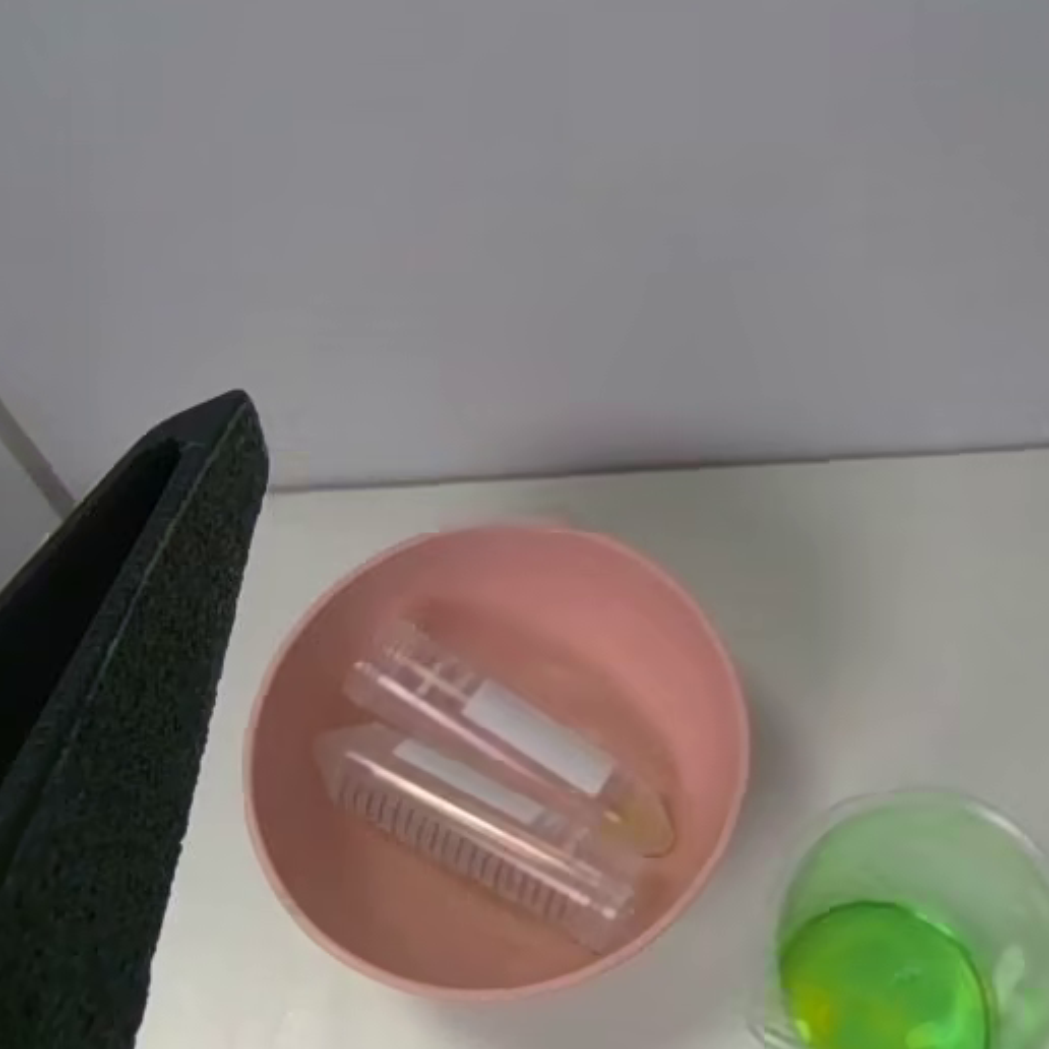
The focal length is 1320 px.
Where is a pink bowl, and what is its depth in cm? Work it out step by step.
Pixel: (541, 598)
Edge pixels: (498, 525), (498, 999)
Apparent size = 999 − 525 = 474 px
Physical size ≈ 14.7 cm
Depth = focal length × physical size / apparent size = 1320 × 14.7 / 474 = 40.9 cm
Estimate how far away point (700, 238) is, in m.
0.407
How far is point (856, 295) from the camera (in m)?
0.437
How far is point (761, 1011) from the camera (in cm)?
42.6
